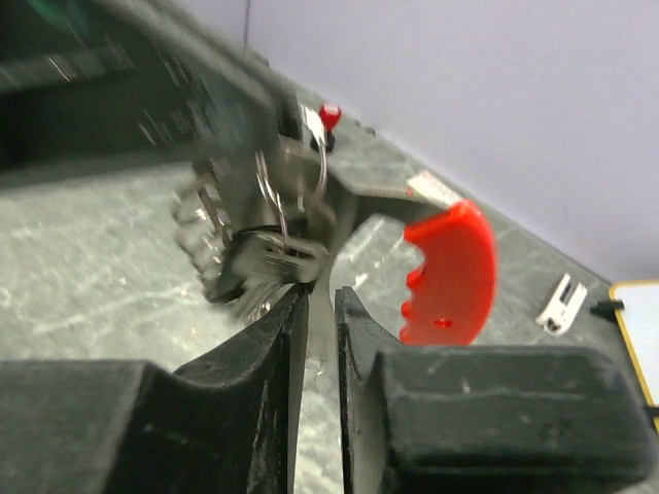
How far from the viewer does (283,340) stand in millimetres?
95

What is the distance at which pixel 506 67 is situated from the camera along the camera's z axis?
585 mm

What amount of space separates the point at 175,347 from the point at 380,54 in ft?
1.862

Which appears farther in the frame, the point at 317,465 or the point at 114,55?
the point at 317,465

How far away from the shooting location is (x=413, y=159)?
0.727 metres

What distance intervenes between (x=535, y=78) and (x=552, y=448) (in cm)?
65.2

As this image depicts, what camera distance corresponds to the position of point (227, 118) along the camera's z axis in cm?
8.7

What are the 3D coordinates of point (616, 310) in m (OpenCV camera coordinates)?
(0.387, 0.092, 0.556)

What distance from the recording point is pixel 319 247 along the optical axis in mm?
108

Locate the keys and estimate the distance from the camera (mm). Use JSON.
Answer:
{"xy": [248, 257], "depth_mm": 106}

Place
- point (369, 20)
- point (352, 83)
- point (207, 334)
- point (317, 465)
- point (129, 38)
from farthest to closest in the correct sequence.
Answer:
point (352, 83) → point (369, 20) → point (207, 334) → point (317, 465) → point (129, 38)

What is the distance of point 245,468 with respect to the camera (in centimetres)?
6.4

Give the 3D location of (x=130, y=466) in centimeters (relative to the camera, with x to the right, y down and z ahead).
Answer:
(-1.6, 1.7, 3.1)

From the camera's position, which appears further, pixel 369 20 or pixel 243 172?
pixel 369 20

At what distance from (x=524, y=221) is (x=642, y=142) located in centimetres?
20.4

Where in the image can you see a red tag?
(450, 270)

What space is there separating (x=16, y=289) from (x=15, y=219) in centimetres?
10.0

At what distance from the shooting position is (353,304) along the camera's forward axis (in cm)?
12.0

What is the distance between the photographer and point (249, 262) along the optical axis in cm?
10.8
